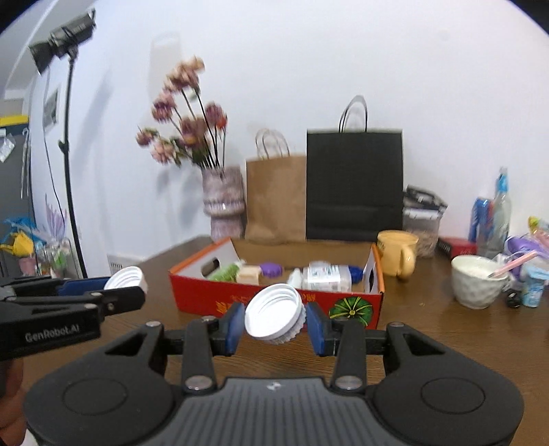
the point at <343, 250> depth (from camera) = 52.7 centimetres.
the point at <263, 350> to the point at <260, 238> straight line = 49.5 centimetres.
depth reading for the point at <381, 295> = 30.0 centimetres.
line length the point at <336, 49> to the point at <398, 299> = 72.7 centimetres.
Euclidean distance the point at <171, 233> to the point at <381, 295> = 94.4 centimetres.
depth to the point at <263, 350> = 31.9 centimetres.
